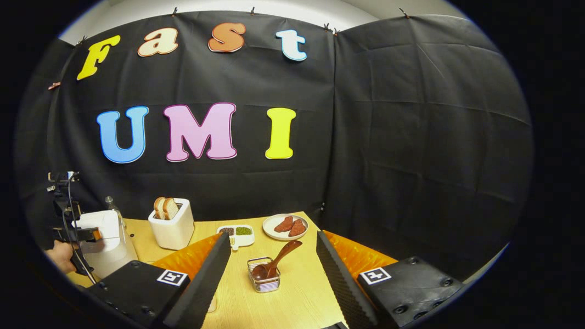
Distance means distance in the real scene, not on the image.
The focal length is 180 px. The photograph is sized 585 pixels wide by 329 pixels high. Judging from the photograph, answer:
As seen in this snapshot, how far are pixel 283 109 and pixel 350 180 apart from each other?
595 millimetres

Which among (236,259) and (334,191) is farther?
(334,191)

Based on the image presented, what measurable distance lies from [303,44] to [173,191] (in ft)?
4.079

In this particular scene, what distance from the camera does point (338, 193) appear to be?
3.529ft

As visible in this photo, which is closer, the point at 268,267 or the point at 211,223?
the point at 268,267

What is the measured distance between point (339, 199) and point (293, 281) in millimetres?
709

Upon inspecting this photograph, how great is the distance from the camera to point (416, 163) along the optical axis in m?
0.667

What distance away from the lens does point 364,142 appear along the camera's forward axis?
91.4 centimetres

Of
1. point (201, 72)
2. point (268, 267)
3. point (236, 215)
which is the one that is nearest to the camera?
point (268, 267)

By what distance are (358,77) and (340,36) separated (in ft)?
1.481

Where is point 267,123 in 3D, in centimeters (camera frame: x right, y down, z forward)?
(-12.7, -24.0, 88.9)

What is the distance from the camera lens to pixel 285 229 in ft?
2.341

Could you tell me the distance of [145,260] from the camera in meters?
0.379

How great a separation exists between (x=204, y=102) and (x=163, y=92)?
0.765 feet

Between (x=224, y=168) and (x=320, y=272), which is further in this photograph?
(x=224, y=168)

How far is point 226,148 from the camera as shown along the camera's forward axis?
0.824 m

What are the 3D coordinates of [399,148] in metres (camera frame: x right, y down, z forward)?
(0.523, -0.080, 0.742)

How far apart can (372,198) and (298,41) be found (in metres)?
1.131

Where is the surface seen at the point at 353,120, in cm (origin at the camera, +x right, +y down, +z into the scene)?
(36.1, -28.3, 96.8)

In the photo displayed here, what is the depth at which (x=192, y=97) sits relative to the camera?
692mm

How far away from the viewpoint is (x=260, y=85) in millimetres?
825

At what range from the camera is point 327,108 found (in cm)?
104.0

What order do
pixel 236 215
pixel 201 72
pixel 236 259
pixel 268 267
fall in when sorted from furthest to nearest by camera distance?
pixel 236 215 > pixel 201 72 > pixel 236 259 > pixel 268 267
